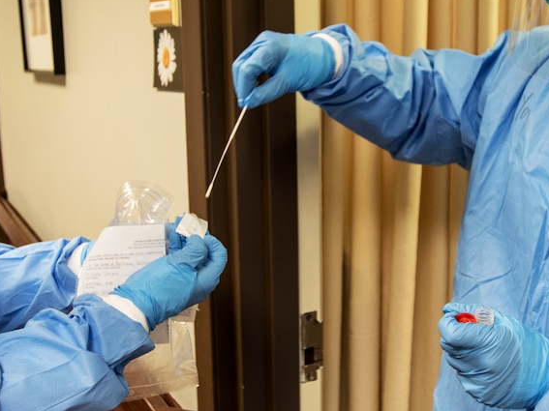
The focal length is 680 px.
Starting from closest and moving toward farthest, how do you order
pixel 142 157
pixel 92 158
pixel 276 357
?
pixel 276 357 → pixel 142 157 → pixel 92 158

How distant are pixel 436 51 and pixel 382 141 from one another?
18 cm

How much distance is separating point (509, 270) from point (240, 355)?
46cm

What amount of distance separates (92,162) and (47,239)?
2.67ft

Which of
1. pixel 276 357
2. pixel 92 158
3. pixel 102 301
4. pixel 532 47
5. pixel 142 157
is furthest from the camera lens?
pixel 92 158

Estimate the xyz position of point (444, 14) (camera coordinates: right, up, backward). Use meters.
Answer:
(0.30, 0.34, -1.20)

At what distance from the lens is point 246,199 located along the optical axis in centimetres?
108

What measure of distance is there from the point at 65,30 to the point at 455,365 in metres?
1.65

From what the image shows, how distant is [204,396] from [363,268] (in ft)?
1.17

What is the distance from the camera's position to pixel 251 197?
1.08m

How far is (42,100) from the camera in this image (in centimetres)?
244

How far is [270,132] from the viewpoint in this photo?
1.07 metres

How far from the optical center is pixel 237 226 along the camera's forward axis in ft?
3.57

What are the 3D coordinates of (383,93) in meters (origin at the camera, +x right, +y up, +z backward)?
(0.17, 0.17, -1.04)

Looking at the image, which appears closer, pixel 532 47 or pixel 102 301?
pixel 102 301

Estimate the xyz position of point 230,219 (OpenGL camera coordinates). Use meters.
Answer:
(-0.07, -0.02, -1.10)

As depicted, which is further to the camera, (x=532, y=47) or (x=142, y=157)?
(x=142, y=157)

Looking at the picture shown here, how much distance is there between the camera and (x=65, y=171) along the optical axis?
222 centimetres

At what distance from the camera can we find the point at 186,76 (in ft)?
3.49

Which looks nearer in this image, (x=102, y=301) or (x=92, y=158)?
(x=102, y=301)

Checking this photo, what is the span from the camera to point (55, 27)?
204 centimetres

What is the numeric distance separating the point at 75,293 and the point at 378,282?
538 millimetres

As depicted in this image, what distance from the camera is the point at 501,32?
126 centimetres
